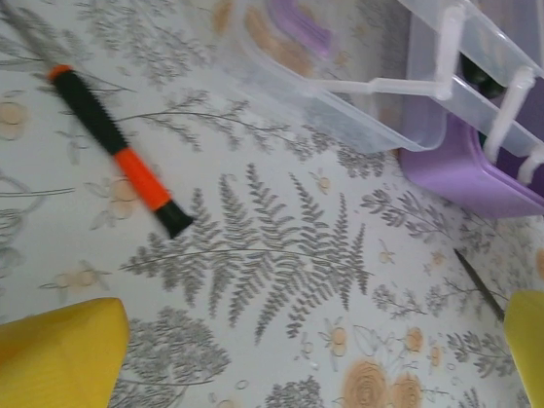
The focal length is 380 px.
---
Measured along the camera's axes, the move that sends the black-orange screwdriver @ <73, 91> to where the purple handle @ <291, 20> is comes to 10 cm to the right, 7 cm up and 9 cm forward.
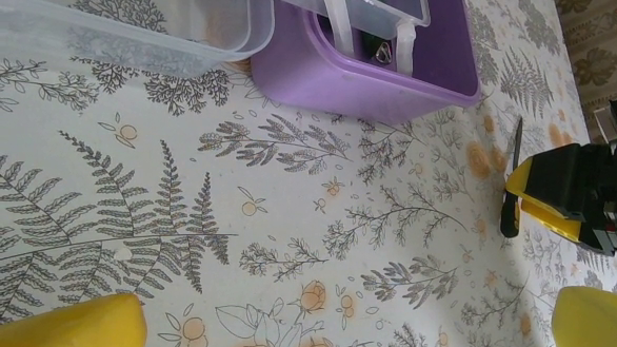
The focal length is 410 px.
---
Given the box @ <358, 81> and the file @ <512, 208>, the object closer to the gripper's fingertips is the box.
